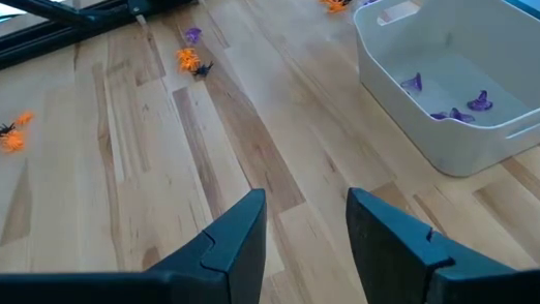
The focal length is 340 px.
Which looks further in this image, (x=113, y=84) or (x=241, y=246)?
(x=113, y=84)

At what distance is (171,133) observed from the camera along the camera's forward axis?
40.4 centimetres

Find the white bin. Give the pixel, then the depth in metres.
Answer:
[480, 72], 0.370 metres

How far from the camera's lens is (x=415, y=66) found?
1.291ft

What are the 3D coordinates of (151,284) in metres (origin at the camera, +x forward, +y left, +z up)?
(0.035, 0.012, -0.014)

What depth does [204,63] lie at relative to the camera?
1.556 feet

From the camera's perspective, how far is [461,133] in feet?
0.84

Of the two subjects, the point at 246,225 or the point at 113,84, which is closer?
the point at 246,225

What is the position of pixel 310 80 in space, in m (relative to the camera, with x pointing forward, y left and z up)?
(0.418, -0.051, 0.090)

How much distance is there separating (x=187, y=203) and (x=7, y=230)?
0.20 m

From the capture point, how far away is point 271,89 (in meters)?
0.42

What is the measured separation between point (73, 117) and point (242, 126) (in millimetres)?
239

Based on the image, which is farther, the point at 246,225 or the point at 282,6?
the point at 282,6

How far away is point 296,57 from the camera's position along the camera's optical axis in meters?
0.45

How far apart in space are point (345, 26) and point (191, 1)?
28.3 cm

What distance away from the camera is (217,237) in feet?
0.24

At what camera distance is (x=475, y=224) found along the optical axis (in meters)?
0.28

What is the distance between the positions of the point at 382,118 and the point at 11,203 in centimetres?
42.3
